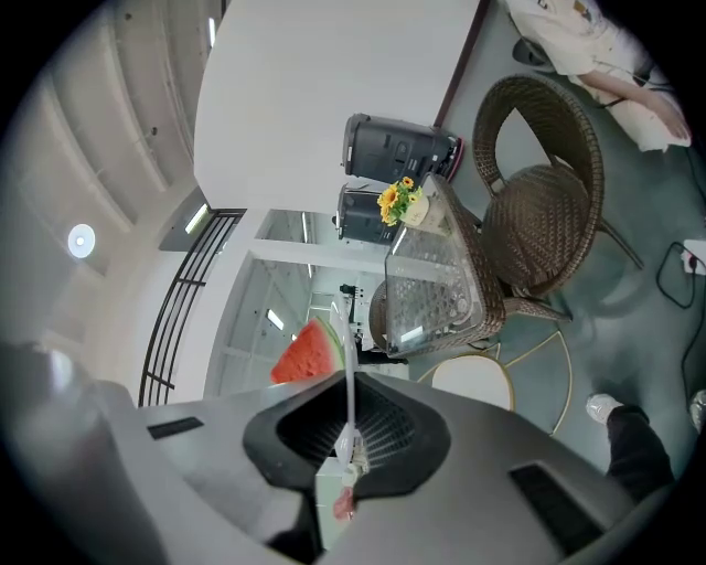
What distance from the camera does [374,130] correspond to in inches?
41.03

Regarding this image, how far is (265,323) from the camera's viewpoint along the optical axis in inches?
119.87

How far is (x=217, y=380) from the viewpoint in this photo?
171.9 centimetres

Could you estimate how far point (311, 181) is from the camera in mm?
2077

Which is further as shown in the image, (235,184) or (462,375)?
(235,184)

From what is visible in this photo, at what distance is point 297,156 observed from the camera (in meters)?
1.751

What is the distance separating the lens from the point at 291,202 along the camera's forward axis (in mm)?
2392

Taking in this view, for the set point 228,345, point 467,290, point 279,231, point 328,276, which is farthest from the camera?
point 328,276

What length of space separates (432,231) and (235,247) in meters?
2.515

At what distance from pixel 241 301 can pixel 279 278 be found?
1.544 metres

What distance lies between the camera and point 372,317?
3.915 feet

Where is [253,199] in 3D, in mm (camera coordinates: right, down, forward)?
(-1619, -1400, 2309)

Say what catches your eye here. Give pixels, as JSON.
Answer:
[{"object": "watermelon slice", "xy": [309, 354]}, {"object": "plate", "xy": [346, 351]}]

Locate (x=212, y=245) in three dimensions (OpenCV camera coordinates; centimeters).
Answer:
(-230.8, -65.2, 223.5)

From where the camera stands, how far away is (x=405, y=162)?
4.040ft

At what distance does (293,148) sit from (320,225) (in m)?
3.720

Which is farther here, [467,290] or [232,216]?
[232,216]

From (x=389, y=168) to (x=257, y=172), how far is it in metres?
1.869
